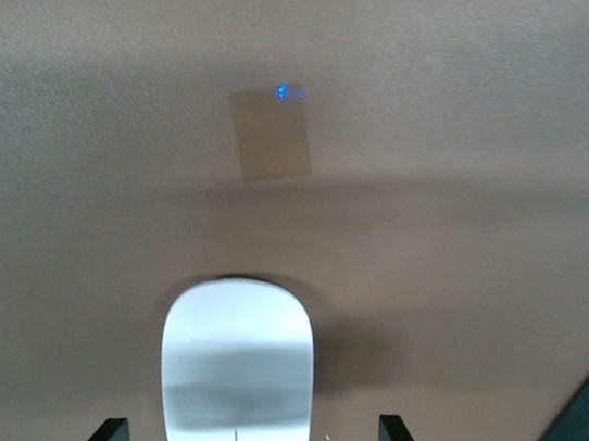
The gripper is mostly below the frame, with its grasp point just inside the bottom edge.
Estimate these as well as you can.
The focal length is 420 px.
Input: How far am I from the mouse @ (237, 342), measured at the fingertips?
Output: approx 3.3cm
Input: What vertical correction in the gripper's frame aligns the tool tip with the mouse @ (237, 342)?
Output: 3.1cm up
